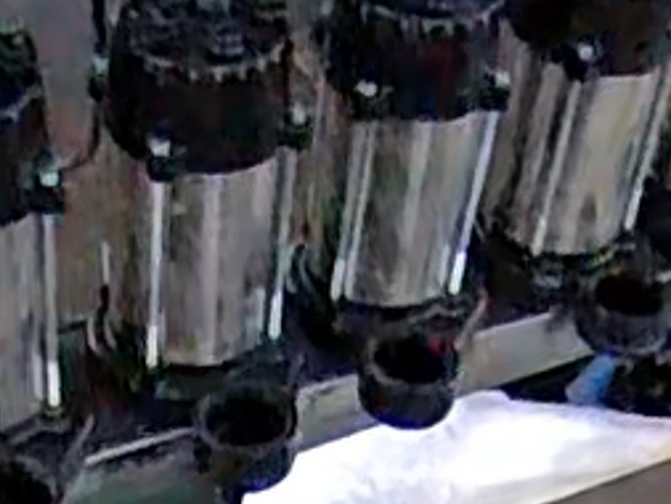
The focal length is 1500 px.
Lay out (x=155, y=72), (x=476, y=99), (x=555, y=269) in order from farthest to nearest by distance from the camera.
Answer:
(x=555, y=269) > (x=476, y=99) > (x=155, y=72)

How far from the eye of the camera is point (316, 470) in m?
1.538

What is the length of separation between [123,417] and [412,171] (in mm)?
210

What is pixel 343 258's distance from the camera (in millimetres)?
852

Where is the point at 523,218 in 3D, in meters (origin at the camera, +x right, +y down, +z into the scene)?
(0.115, -0.020, 0.917)

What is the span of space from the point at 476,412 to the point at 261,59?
2.768ft

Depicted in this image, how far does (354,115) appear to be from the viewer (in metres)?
0.807

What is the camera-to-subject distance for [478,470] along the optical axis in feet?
4.982

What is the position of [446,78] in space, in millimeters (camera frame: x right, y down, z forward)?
(59, -91, 793)

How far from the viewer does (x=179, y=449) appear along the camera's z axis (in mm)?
825

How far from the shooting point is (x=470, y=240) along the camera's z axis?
885 mm

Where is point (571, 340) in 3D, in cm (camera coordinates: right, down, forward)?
(14.8, 5.6, 93.7)

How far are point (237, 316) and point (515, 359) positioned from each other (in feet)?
0.699

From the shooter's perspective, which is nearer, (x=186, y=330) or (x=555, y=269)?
(x=186, y=330)

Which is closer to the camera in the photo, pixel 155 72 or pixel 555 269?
pixel 155 72

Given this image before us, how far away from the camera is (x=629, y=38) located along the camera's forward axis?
842mm

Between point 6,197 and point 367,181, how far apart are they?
212 millimetres

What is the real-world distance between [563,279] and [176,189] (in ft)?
1.008

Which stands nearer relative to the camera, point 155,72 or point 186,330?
point 155,72

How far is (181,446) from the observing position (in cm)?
82.5

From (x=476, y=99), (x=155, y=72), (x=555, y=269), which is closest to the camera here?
(x=155, y=72)

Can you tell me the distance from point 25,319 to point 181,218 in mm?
93

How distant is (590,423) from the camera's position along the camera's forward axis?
1.493 meters
